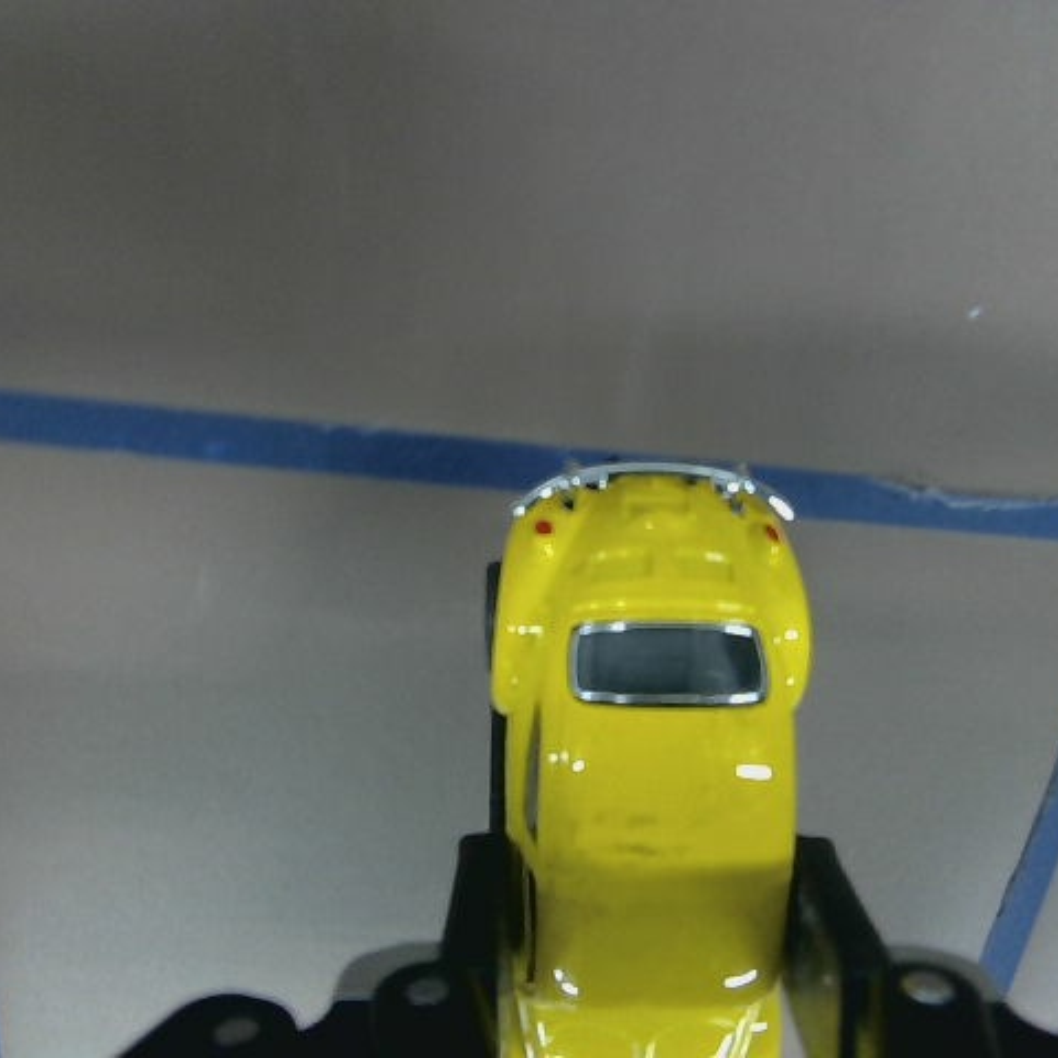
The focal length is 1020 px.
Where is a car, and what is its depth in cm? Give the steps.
Position in the image: (646, 589)
Endpoints: (497, 760), (794, 760)
Size in the image = 794 − 497 = 297 px
Physical size ≈ 4.1 cm
Depth = focal length × physical size ÷ size in the image = 1020 × 4.1 ÷ 297 = 14.1 cm
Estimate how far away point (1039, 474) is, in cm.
19.5
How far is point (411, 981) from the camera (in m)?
0.11
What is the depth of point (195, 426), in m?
0.18
